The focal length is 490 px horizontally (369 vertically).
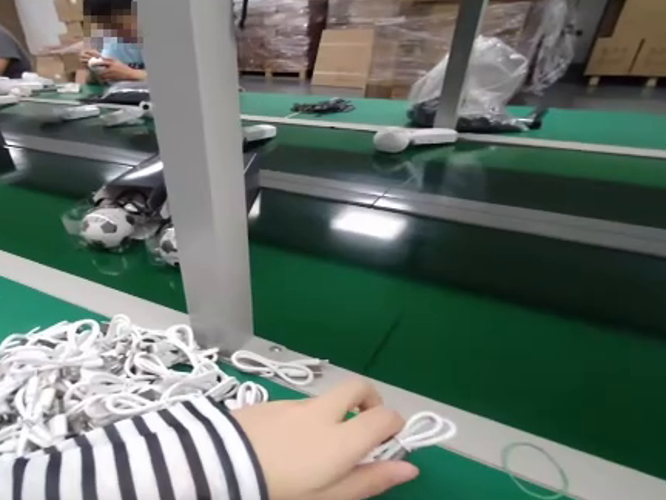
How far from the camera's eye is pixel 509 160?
3.562 ft

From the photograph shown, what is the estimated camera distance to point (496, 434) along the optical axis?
0.367 metres

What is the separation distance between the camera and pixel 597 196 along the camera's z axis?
927mm

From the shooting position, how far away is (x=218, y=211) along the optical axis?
0.988 feet

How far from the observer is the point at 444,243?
1116mm

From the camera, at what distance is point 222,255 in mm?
330

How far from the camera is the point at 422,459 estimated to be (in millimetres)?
343

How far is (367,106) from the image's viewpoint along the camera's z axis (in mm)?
1305

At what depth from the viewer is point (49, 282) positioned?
480 mm
